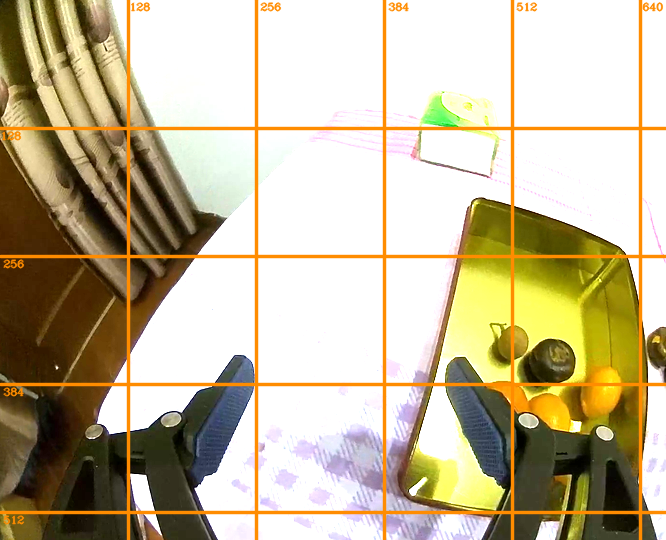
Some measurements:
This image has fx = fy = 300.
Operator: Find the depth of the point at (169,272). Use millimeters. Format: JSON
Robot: {"value_mm": 994}
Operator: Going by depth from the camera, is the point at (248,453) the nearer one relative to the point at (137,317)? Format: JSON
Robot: {"value": true}
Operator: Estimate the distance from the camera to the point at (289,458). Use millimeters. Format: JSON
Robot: {"value_mm": 168}
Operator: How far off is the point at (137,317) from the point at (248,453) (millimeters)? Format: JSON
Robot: {"value_mm": 988}
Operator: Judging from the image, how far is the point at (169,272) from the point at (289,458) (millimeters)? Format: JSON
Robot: {"value_mm": 1021}
